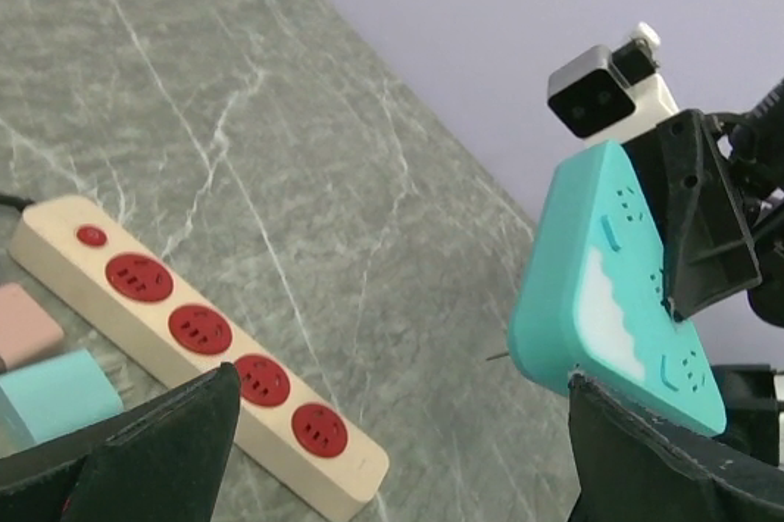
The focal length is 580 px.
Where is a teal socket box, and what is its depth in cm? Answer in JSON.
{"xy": [592, 318], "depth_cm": 21.0}
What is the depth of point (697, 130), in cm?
29.9
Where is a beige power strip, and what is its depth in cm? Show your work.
Pixel: (68, 244)
Opposite edges: (28, 209), (370, 500)
Span in the image = sqrt((370 - 28)^2 + (500 - 209)^2) = 449 px
True span: about 24.6 cm
Distance from the camera = focal length * true span / span in the image = 580 * 24.6 / 449 = 31.8 cm
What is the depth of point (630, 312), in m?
0.234
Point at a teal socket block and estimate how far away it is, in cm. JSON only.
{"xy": [52, 399], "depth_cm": 26.5}
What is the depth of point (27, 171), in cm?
36.0
